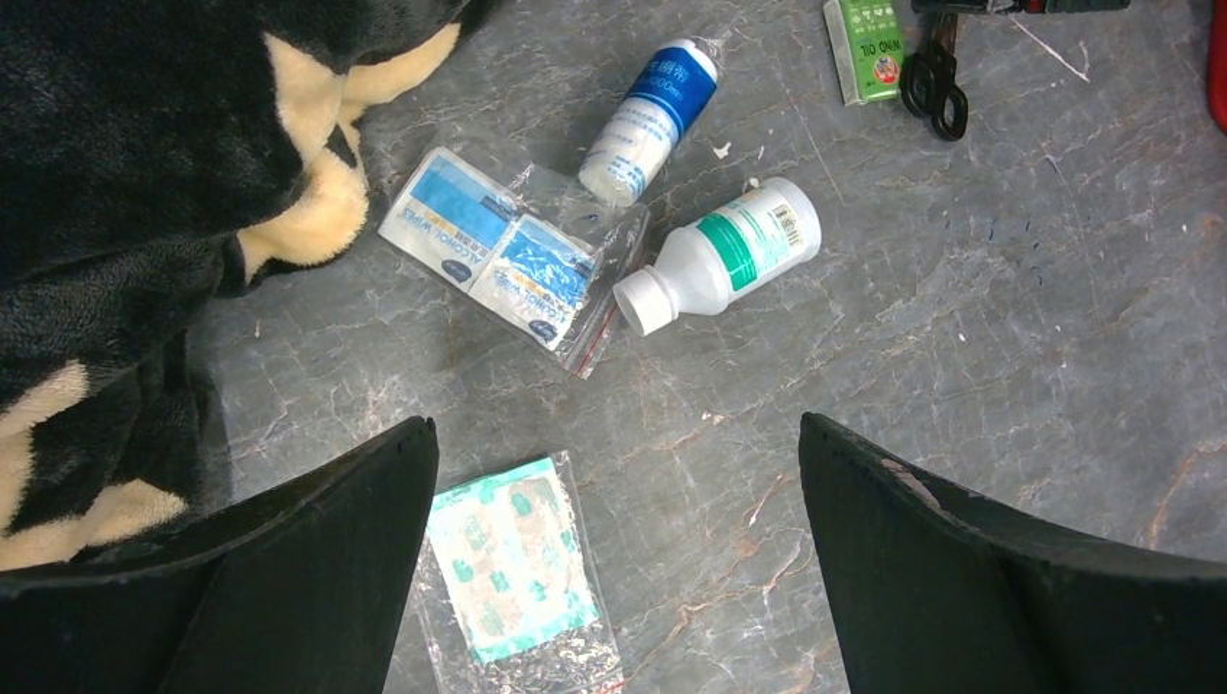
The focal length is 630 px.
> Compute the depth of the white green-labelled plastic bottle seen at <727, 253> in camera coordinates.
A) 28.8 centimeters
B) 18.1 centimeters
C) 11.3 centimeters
A
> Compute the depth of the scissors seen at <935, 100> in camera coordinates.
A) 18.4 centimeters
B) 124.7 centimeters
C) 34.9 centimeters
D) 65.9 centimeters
C
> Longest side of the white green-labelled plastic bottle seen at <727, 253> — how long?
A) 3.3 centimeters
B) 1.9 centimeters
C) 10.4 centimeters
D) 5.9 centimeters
C
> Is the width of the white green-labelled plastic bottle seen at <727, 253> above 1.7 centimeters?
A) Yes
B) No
A
